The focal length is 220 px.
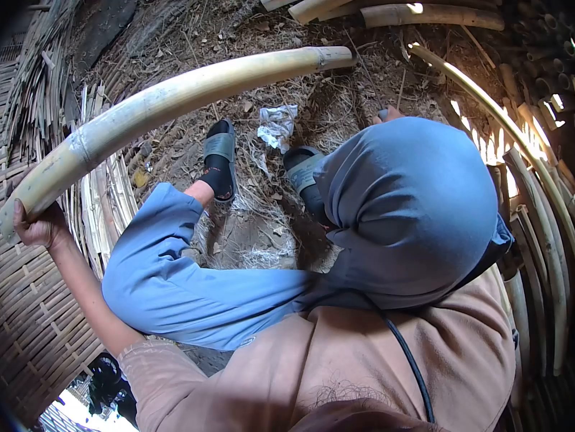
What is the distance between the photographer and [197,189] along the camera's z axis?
566 mm

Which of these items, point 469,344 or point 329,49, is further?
point 329,49

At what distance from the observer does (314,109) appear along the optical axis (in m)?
0.609

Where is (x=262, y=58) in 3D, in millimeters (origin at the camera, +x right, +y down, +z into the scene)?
(-49, -296, 339)

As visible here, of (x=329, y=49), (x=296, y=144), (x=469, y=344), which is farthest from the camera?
(x=296, y=144)

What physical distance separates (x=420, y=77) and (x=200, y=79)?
65.5 cm

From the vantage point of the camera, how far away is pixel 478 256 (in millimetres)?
114

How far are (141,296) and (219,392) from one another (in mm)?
192

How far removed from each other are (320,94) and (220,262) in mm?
690

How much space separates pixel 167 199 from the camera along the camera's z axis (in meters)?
0.449

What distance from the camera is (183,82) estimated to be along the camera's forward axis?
10.09 inches

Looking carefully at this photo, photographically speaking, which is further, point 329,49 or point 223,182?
point 223,182

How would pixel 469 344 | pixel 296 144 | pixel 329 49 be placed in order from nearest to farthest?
pixel 469 344, pixel 329 49, pixel 296 144

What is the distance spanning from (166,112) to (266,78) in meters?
0.202

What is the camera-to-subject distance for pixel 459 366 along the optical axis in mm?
108

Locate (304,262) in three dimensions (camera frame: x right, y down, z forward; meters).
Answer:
(0.057, 0.158, 0.740)

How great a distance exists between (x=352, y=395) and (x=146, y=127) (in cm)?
36.6

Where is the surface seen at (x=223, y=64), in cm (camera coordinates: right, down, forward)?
(-10.7, -25.0, 29.2)

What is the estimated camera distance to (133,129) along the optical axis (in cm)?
22.0

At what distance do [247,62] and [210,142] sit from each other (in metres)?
0.400

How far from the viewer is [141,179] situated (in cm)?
85.4

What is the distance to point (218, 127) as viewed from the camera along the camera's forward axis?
0.688 m
